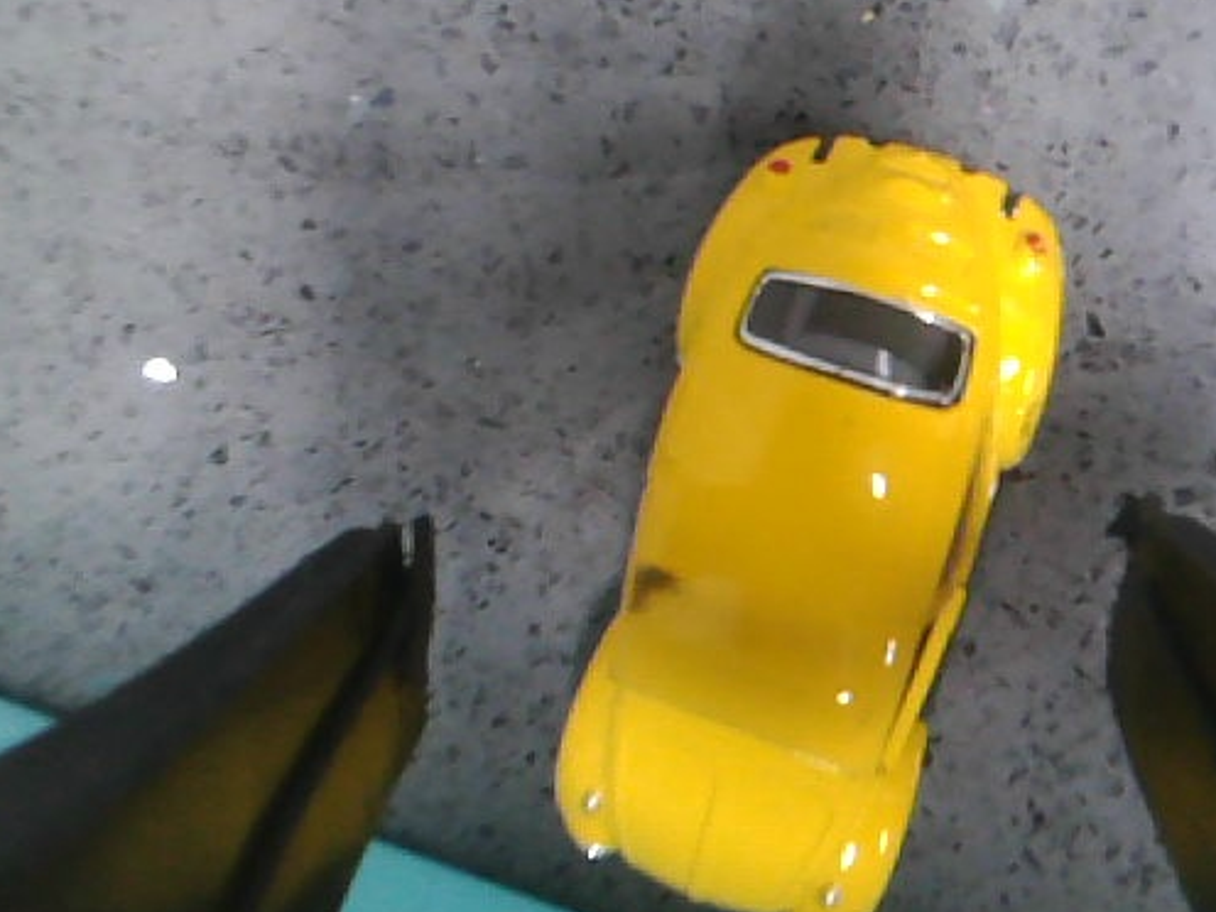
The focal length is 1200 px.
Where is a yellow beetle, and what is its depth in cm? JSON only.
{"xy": [878, 290], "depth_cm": 13.3}
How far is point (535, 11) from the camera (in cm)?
16.9
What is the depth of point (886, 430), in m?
0.129
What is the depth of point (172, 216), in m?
0.188
